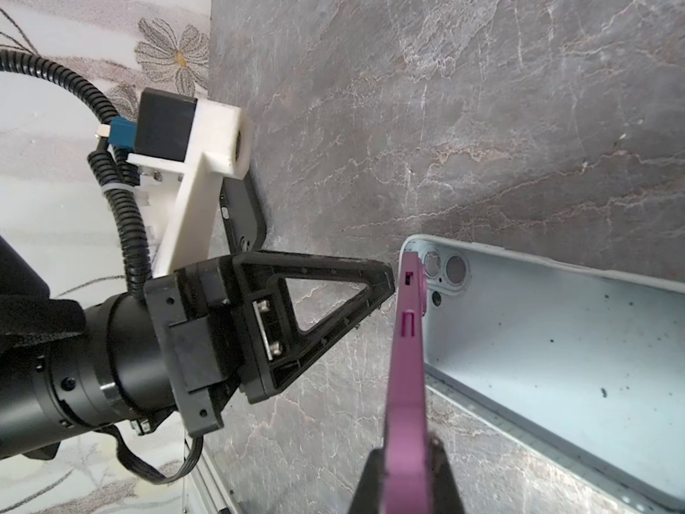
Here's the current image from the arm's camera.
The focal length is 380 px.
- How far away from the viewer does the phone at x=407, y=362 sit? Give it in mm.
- It's 90 millimeters away.
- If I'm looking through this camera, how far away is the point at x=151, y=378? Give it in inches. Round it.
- It's roughly 8 inches from the lens.
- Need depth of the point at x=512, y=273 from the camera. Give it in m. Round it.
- 0.17 meters from the camera.
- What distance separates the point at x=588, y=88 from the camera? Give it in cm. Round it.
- Depth: 14 centimeters.
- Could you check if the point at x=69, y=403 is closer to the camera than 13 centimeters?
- No
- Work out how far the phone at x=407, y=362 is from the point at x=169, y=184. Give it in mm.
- My estimate is 167 millimeters.
